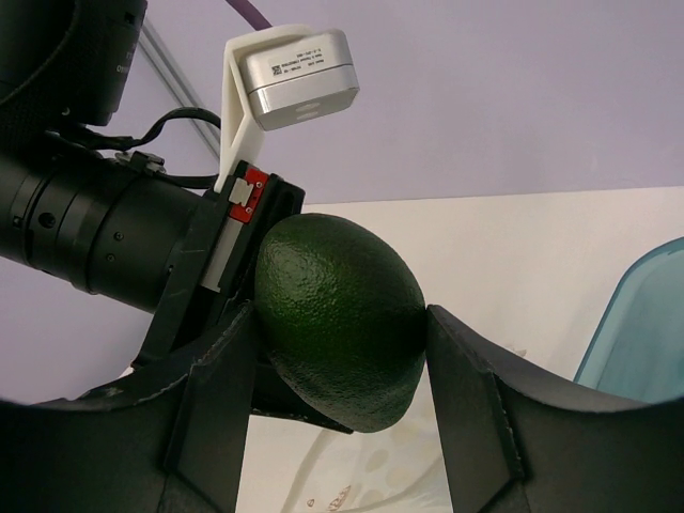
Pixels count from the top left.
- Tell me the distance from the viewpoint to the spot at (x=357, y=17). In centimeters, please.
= 50.2
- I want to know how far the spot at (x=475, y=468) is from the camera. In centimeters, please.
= 9.4
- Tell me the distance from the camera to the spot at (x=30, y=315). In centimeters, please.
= 61.9
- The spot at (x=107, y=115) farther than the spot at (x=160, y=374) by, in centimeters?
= 8.0
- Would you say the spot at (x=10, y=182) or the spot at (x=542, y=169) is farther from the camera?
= spot at (x=542, y=169)
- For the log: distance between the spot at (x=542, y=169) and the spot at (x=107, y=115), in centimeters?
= 49.6
